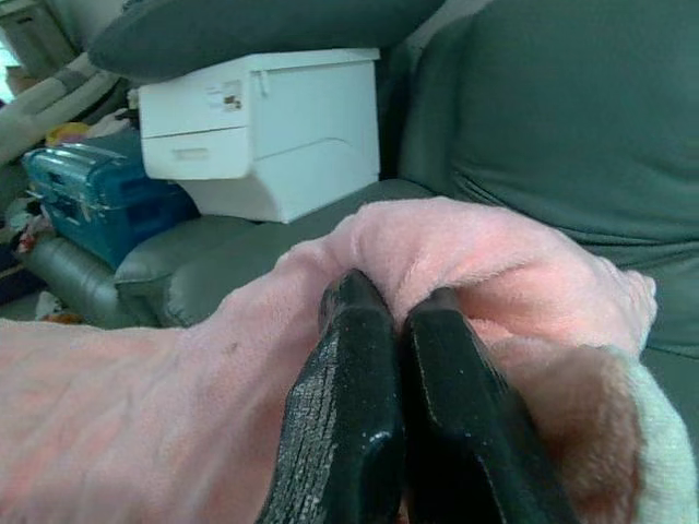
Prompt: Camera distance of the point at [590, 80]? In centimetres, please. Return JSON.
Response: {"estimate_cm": 72.5}

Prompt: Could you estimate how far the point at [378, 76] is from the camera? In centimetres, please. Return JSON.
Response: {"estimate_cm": 105.4}

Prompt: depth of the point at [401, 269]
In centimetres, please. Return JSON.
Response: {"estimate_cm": 8.9}

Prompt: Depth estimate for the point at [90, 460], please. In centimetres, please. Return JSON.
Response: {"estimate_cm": 13.6}

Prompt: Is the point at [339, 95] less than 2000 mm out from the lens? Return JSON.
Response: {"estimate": true}

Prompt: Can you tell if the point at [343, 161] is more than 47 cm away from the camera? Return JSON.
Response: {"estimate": true}

